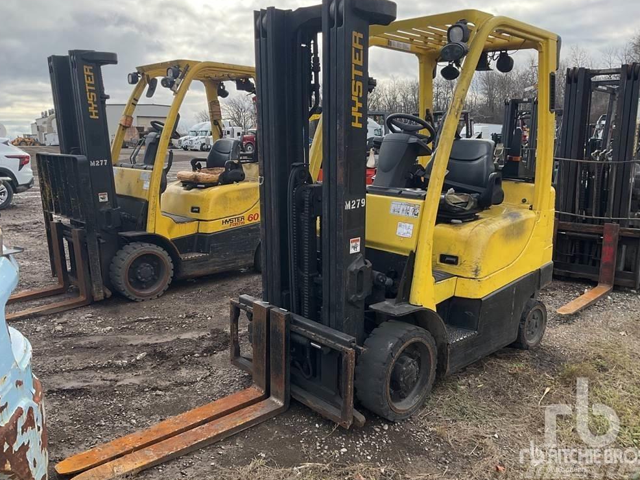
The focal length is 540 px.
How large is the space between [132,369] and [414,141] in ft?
9.56

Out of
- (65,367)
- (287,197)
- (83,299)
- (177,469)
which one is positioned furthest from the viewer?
(83,299)

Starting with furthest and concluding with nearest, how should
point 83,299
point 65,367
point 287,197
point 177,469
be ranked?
1. point 83,299
2. point 65,367
3. point 287,197
4. point 177,469

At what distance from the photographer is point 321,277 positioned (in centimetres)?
351

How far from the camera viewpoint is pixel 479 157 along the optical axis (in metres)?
4.27

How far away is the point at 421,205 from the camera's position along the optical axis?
3.52m

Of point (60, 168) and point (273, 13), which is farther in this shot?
point (60, 168)

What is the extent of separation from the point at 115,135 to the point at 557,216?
5904 millimetres

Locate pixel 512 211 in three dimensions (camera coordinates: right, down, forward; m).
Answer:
(1.58, -0.24, 4.38)

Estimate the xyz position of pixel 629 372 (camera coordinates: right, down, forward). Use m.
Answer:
(2.47, 1.06, 4.28)

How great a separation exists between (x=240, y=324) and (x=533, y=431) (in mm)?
2954

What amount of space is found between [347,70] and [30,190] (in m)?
16.3

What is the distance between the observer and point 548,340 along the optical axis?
16.5 feet

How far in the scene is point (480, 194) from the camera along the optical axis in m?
4.19

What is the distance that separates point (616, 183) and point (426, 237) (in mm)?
4444

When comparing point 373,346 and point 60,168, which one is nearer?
point 373,346

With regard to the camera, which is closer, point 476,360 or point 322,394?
point 322,394

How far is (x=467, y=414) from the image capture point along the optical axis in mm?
3614

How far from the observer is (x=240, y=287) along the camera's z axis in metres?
6.70

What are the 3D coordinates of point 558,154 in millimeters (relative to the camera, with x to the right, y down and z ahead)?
(3273, -1178, 7332)

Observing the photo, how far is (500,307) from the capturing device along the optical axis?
4147 mm

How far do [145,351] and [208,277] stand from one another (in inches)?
99.1

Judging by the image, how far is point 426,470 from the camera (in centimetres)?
304
